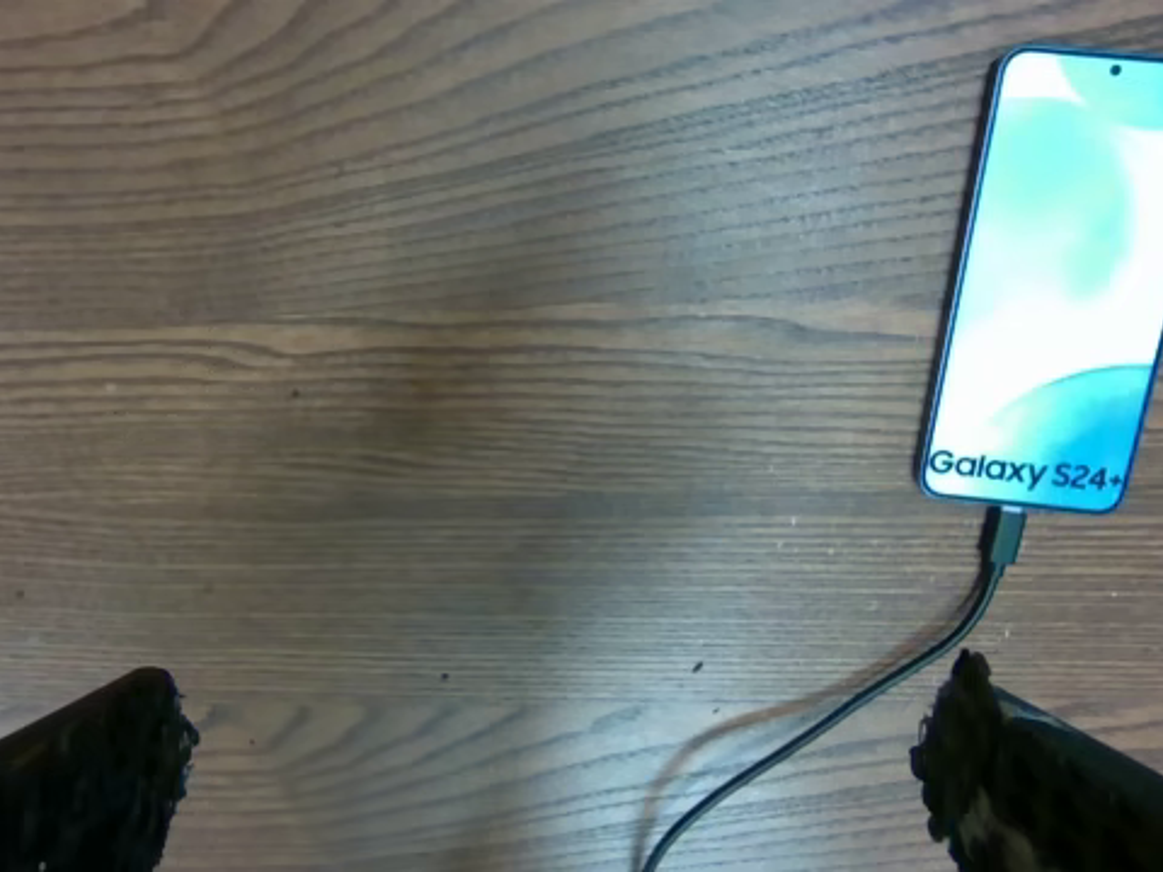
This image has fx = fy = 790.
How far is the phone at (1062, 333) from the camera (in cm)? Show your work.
True span ≈ 15.6 cm
Opposite edges: (1029, 504), (1117, 54)
Apparent span = √((1117 - 1029)² + (504 - 54)²) = 459 px
Distance = focal length · true span / apparent span = 790 · 15.6 / 459 = 26.8 cm
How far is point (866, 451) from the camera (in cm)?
30.0
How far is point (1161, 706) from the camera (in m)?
0.314
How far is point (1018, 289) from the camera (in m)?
0.277
